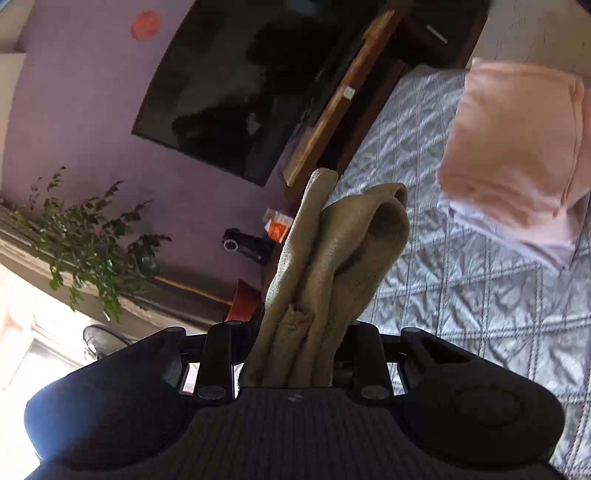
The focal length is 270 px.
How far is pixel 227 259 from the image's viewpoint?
5.401 ft

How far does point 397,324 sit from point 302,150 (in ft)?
2.965

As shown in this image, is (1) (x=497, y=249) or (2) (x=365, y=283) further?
(1) (x=497, y=249)

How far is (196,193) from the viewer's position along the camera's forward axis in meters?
1.436

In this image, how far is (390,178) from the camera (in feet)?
1.295

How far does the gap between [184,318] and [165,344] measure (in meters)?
1.494

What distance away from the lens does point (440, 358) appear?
2.78 inches

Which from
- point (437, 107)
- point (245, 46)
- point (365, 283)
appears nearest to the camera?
point (365, 283)

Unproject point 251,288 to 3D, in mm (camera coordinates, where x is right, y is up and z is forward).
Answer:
(-217, -212, 1374)

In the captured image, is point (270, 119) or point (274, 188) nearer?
point (270, 119)

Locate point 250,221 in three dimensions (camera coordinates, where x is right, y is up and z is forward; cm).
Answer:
(-25.3, 14.7, 156.5)

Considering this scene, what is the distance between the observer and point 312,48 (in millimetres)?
947

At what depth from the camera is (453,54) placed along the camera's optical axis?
829 millimetres

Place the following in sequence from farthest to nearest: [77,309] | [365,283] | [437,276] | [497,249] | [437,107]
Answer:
1. [77,309]
2. [437,107]
3. [437,276]
4. [497,249]
5. [365,283]

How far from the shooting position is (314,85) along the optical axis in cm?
103.1

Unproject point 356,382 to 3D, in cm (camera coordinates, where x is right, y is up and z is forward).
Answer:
(1.5, -3.3, 6.0)

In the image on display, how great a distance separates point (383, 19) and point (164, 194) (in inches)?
54.97

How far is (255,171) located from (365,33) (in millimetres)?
806

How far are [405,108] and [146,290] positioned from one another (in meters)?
1.416

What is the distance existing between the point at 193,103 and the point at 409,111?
919 millimetres

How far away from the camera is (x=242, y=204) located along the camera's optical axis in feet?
4.962

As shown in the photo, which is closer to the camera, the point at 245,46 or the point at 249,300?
the point at 245,46

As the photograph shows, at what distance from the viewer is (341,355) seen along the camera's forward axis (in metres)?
0.087
